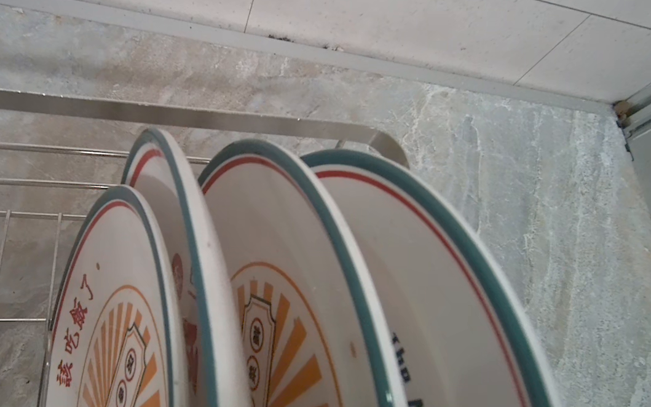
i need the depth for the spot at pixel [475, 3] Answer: 43.4 cm.
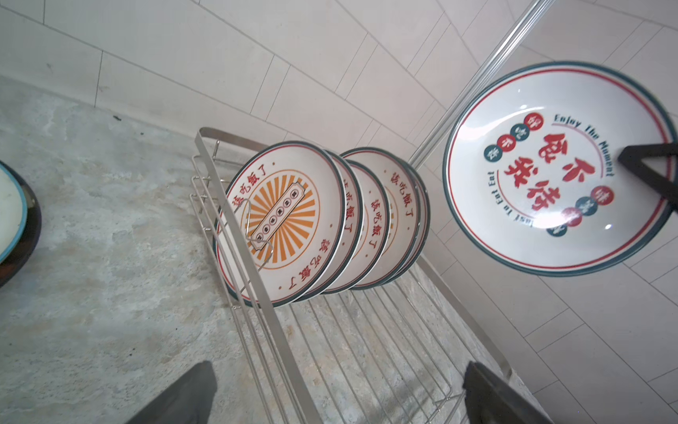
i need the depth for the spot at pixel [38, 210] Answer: 23.2 cm.
